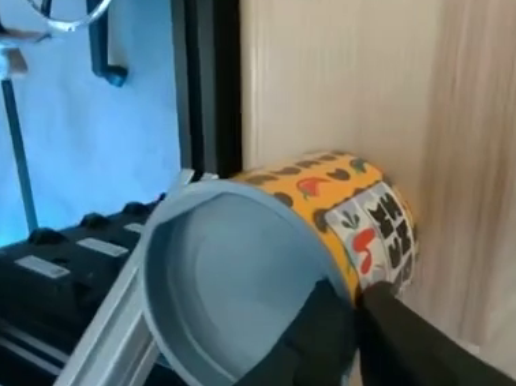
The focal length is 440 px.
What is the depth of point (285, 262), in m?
0.105
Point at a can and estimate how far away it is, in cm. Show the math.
Location: (216, 228)
Edges: (147, 321), (391, 184)
Apparent span = sqrt((391 - 147)^2 + (321 - 184)^2) = 280 px
Real span ≈ 7.6 cm
Distance = focal length * real span / apparent span = 440 * 7.6 / 280 = 11.9 cm
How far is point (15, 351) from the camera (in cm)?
24.8
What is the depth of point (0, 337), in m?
0.253
